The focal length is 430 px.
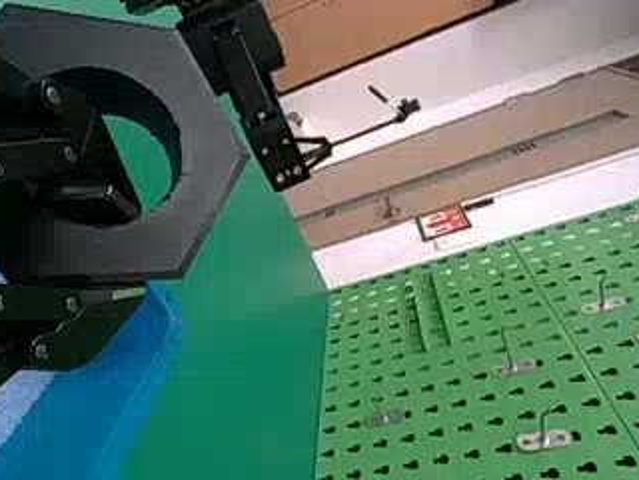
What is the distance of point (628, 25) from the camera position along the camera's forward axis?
7.751 feet

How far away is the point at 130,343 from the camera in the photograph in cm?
36.2

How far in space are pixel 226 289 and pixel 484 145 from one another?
1.607 m

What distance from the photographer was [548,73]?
2.423 metres

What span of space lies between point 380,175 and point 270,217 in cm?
117.3

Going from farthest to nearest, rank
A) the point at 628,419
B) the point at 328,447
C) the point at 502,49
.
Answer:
the point at 502,49 > the point at 328,447 > the point at 628,419

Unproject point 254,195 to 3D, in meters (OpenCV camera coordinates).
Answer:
(-0.143, -0.099, 0.953)

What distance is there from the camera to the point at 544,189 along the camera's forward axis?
4.805ft

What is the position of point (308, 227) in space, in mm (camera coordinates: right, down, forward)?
(-50, -58, 1936)

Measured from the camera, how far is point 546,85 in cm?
227.3

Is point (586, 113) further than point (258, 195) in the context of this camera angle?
Yes

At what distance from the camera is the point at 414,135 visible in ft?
7.880

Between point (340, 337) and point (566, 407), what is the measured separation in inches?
19.70

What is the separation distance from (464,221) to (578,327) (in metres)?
0.719

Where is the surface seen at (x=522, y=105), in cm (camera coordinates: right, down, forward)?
(102.1, -68.1, 216.9)

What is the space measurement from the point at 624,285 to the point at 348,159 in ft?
5.801

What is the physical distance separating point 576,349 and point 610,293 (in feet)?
0.535

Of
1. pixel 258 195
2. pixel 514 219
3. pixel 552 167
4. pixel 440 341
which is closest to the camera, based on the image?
pixel 440 341

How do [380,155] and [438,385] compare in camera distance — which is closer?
[438,385]

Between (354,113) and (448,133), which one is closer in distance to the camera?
(448,133)

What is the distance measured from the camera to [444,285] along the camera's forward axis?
1.059 meters

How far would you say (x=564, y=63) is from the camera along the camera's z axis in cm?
246.0

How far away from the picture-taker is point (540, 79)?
7.840ft
